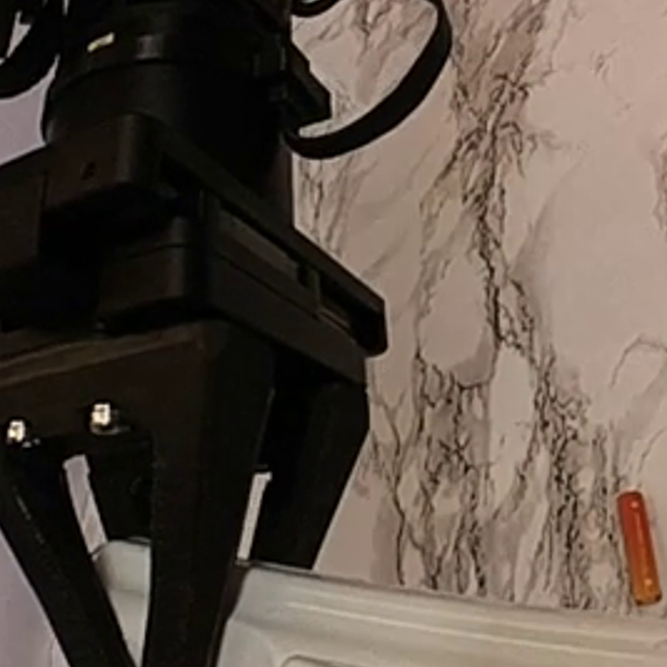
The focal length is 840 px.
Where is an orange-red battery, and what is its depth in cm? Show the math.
Position in the image: (633, 510)
Opposite edges: (630, 493), (649, 602)
Span in pixels = √((649 - 630)² + (602 - 493)²) = 111 px
Physical span ≈ 4.2 cm
Distance = focal length · physical span / span in pixels = 840 · 4.2 / 111 = 31.8 cm
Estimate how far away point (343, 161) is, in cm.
55.6
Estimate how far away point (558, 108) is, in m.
0.433
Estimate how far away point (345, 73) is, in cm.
60.4
